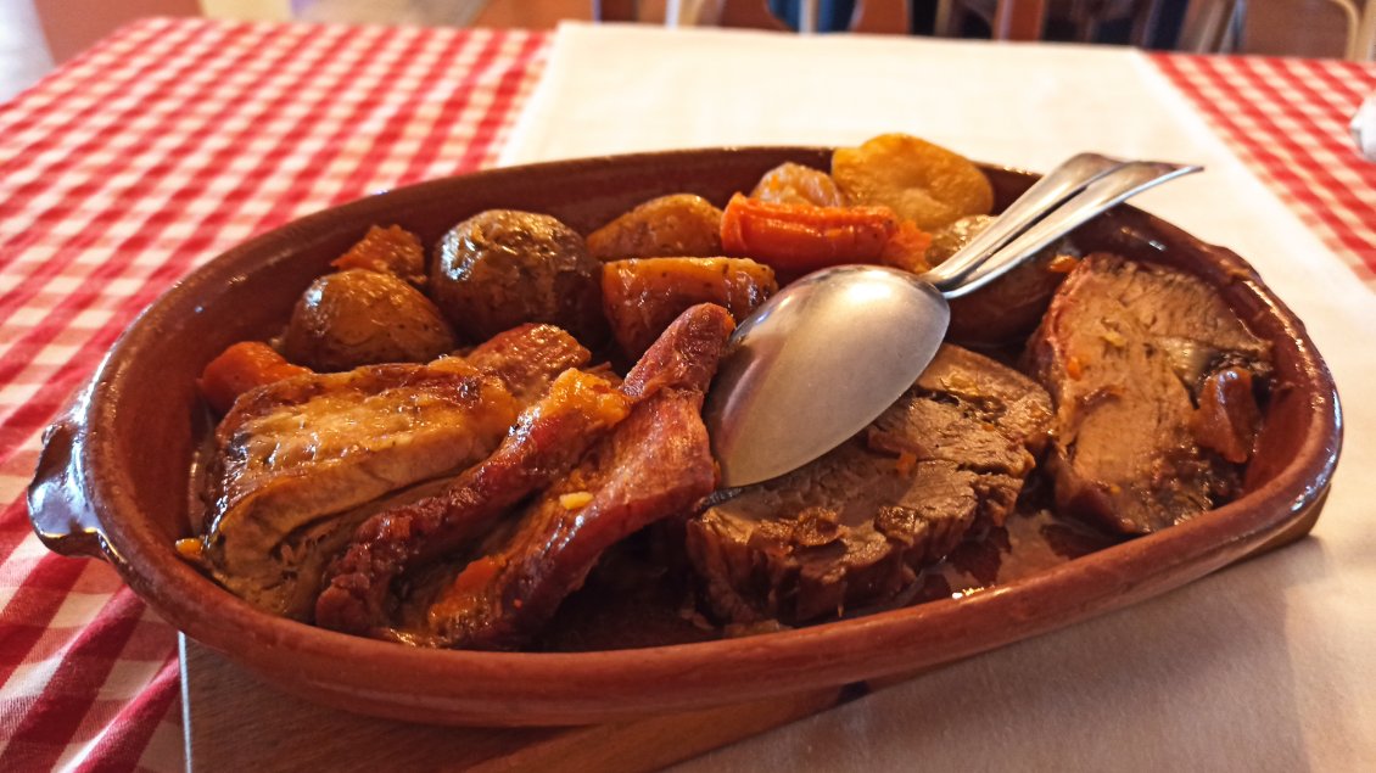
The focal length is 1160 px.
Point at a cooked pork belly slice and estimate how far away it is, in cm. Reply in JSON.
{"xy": [352, 455], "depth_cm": 29.2}
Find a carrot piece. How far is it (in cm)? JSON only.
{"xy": [817, 235], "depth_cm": 38.5}
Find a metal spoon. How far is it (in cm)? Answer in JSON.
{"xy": [881, 328], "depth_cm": 34.1}
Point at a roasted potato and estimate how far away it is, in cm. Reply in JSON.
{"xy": [363, 324], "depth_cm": 35.3}
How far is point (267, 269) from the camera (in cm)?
36.8
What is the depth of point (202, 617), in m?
0.255
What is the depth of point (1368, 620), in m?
0.319
